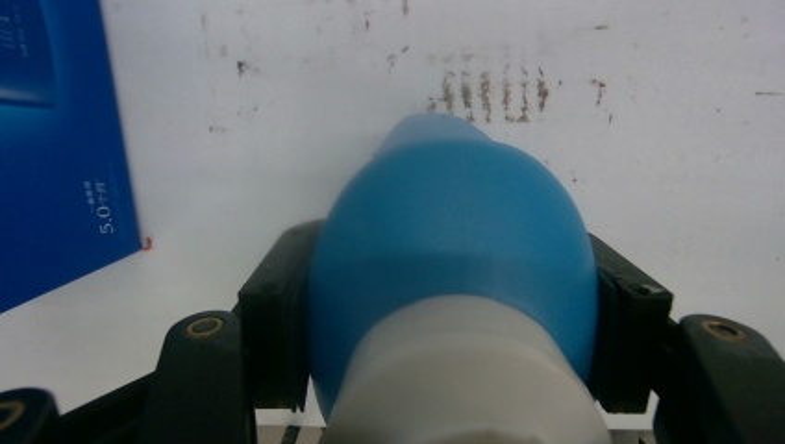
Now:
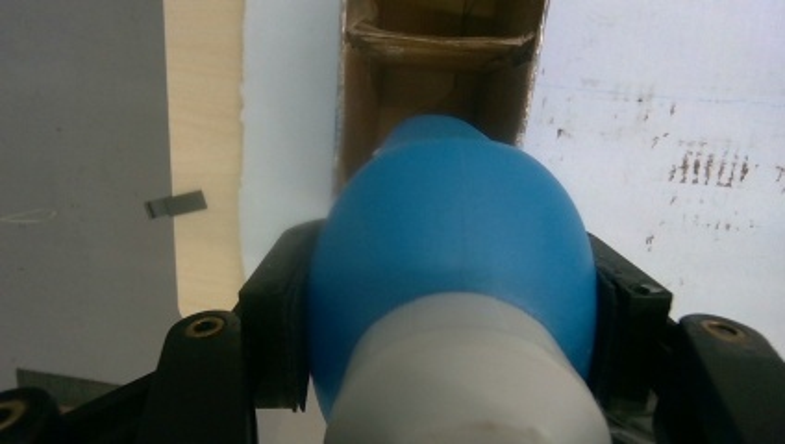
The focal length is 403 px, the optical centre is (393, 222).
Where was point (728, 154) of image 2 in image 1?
[511, 69]
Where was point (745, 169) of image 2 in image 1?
[543, 90]
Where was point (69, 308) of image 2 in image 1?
out of view
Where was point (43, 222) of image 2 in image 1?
out of view
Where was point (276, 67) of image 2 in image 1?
out of view
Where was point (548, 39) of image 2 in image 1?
out of view
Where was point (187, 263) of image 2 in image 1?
out of view
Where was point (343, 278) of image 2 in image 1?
on the gripper
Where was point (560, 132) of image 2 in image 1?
[241, 67]
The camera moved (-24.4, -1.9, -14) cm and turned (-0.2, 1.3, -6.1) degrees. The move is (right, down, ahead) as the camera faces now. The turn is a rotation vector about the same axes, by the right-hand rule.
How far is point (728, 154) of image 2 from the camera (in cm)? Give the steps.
In image 1: (511, 69)
Lens distortion: small
Without the rotation = (511, 69) rotated by (0.2, -1.3, 6.1) degrees = (517, 81)
Disparity in x = 517 - 728 = -211 px
Pixels from centre = 517 - 393 = 124 px
Depth = (focal length × move right - pixels from centre × move ahead) / disparity = (403 × (-24.4) - 124 × (-14)) / (-211) = (-9833.2 - (-1736)) / (-211) = -8097.2 / (-211) = 38.4 cm
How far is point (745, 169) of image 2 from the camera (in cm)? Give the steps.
In image 1: (543, 90)
Lens distortion: small
Without the rotation = (543, 90) rotated by (0.2, -1.3, 6.1) degrees = (546, 106)
Disparity in x = 546 - 745 = -199 px
Pixels from centre = 546 - 393 = 153 px
Depth = (focal length × move right - pixels from centre × move ahead) / disparity = (403 × (-24.4) - 153 × (-14)) / (-199) = (-9833.2 - (-2142)) / (-199) = -7691.2 / (-199) = 38.6 cm
